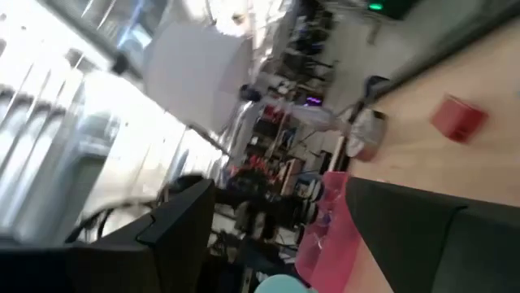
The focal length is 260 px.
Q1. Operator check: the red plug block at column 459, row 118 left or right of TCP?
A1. Right.

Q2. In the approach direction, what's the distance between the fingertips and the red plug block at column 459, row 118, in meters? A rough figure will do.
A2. 0.22 meters.

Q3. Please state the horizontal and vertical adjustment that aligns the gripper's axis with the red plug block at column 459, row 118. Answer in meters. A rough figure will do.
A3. 0.24 meters to the right and 0.03 meters down.

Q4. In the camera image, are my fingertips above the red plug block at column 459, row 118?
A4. No.

